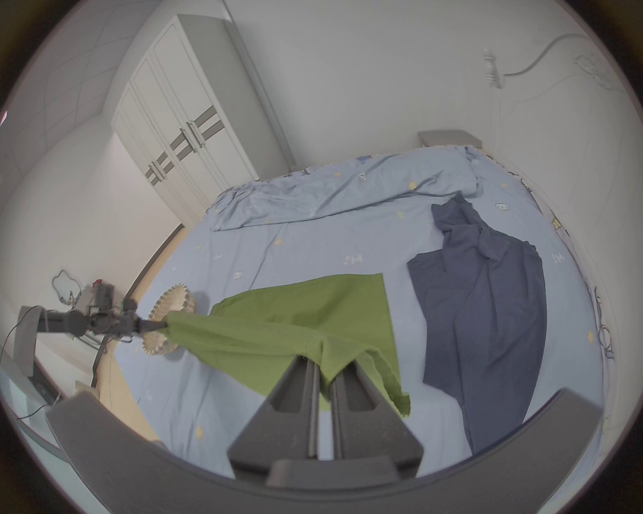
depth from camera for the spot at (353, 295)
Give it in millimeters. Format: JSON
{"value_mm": 390}

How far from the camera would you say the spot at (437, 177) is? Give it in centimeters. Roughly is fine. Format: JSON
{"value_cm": 51}

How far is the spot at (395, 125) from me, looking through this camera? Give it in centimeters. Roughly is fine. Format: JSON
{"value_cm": 110}

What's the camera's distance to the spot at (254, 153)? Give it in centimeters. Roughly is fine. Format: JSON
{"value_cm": 116}

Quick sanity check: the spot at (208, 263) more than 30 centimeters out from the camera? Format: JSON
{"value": true}

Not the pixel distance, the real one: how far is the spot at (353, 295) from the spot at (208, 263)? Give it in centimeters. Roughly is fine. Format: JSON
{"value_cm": 68}

